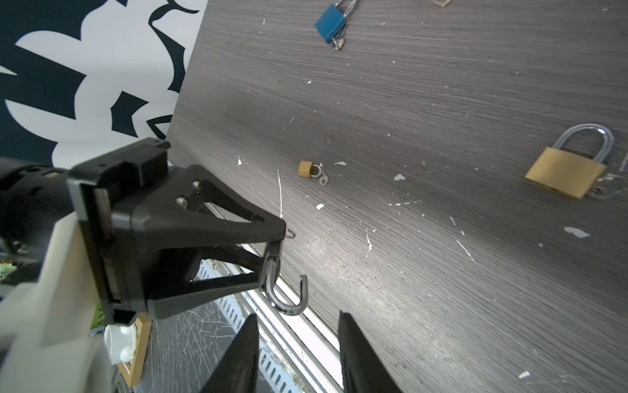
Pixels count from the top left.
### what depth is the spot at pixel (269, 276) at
approx. 5.4 in

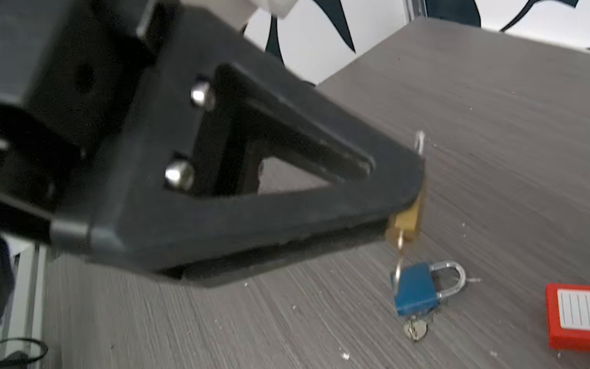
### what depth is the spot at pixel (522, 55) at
approx. 18.7 in

